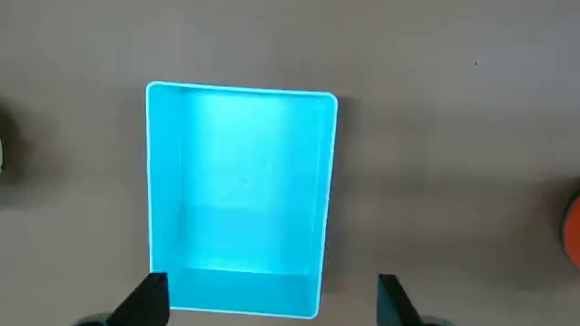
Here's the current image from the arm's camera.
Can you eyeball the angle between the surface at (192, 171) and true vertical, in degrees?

89

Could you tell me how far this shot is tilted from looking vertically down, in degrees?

12

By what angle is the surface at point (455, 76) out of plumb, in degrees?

90

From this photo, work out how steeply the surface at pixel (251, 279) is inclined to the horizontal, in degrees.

84

